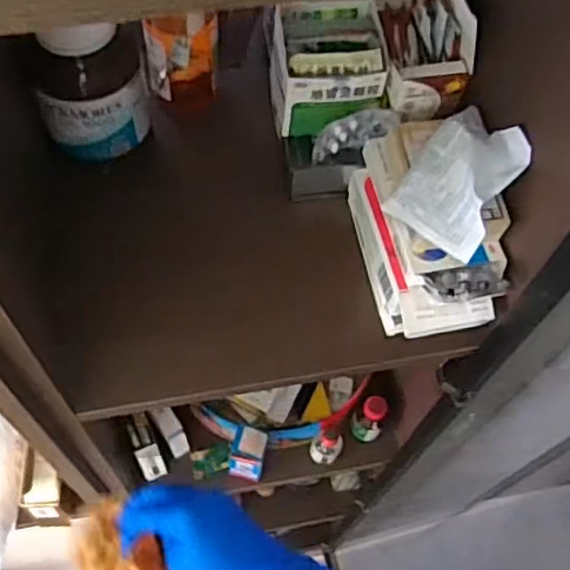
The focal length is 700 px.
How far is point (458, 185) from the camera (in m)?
0.536
